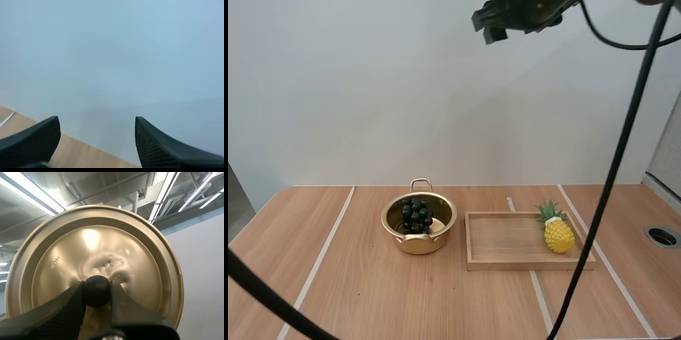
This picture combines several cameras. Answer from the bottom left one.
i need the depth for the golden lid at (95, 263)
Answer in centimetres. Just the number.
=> 14.4
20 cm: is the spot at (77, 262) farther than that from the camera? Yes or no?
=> no
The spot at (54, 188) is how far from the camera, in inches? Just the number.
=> 84.9
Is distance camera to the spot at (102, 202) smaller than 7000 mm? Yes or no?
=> yes
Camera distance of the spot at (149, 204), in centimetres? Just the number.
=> 421.6
